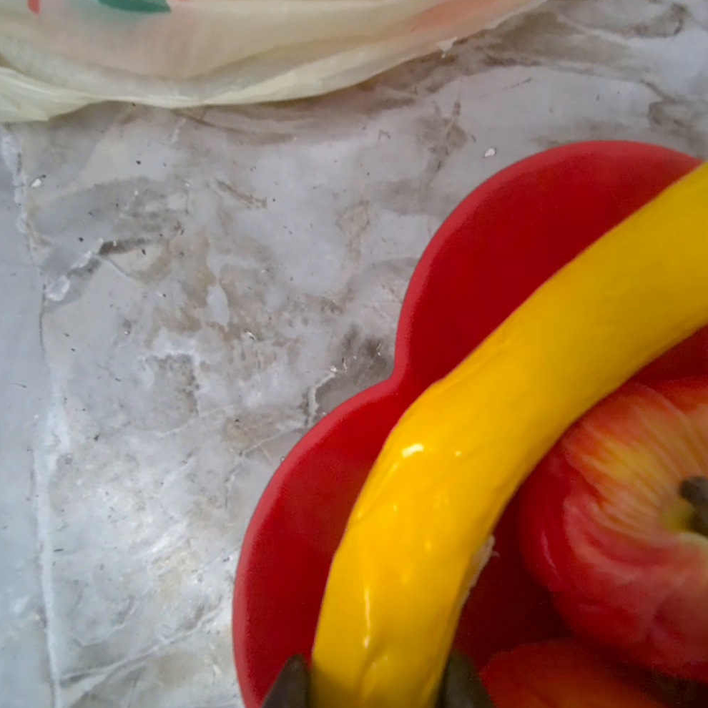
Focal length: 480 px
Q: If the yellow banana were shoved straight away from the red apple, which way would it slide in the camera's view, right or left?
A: left
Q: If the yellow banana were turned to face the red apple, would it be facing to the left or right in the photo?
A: right
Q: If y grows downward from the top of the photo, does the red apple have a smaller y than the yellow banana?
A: no
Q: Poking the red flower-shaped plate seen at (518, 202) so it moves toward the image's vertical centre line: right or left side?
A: right
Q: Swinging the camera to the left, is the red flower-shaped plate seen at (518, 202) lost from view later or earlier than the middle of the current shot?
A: earlier
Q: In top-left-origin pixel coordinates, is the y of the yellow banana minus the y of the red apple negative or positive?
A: negative
